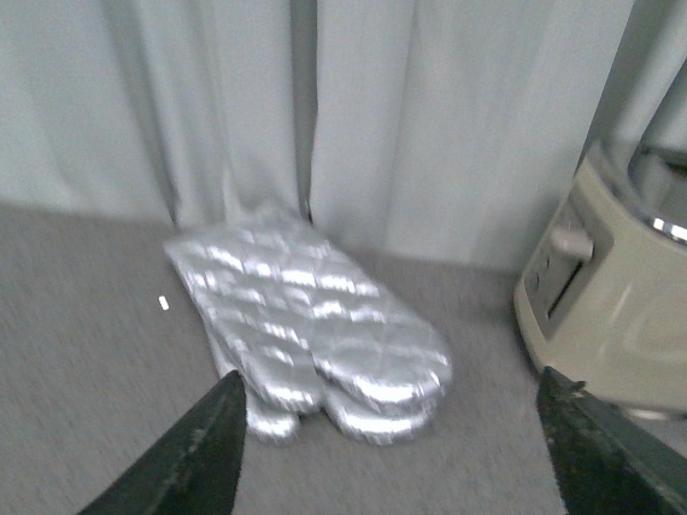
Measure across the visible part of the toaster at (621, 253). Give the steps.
Physical size ≈ 22.4 cm
Opposite edges: (621, 144), (621, 404)
Apparent size = 404 − 144 = 260 px
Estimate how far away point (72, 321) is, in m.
0.417
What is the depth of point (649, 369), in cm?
37.9
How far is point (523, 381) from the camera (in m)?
0.443
